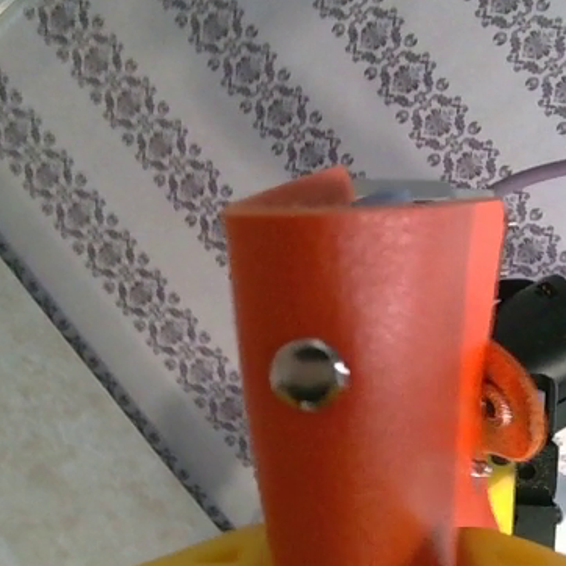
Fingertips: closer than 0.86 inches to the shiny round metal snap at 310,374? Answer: No
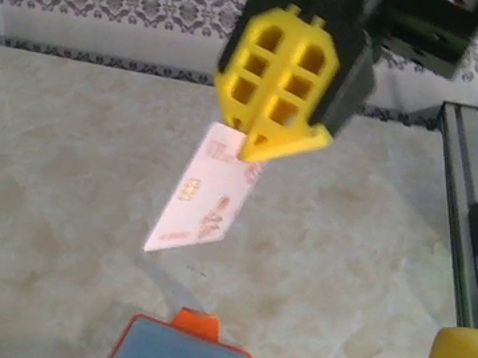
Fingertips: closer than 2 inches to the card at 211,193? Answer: No
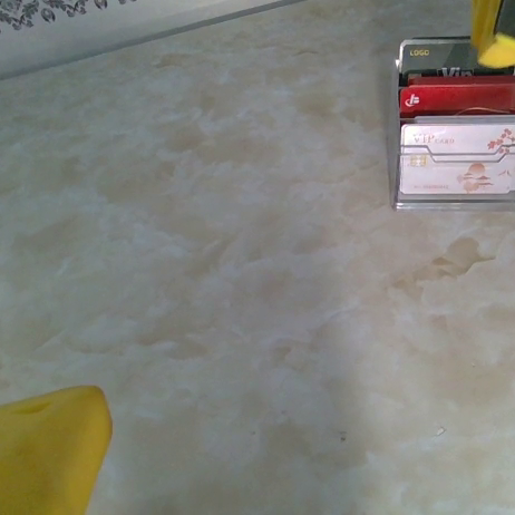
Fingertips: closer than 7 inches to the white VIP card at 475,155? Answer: No
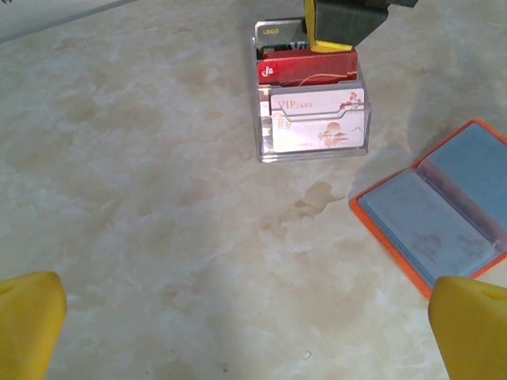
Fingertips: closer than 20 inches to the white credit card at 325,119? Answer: Yes
